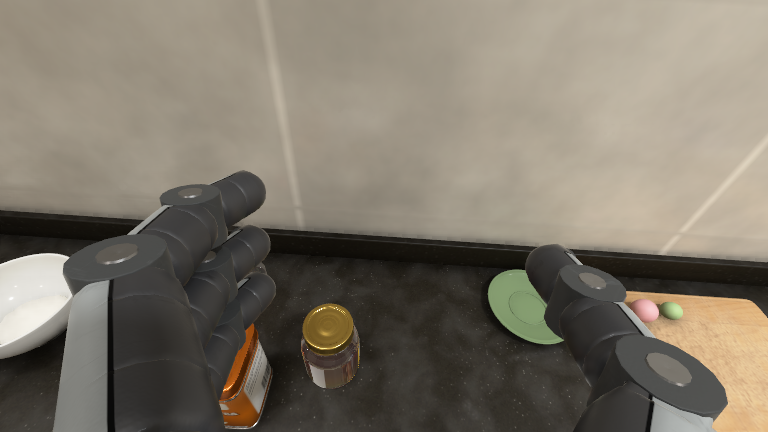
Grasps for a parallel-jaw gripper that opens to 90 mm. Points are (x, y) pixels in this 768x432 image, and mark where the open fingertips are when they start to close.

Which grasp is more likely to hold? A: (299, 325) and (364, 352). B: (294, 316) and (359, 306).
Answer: A

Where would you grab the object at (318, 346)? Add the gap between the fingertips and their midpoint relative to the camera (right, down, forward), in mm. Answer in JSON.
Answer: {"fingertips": [[293, 350], [366, 334]], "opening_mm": 86, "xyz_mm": [-64, 150, 396]}

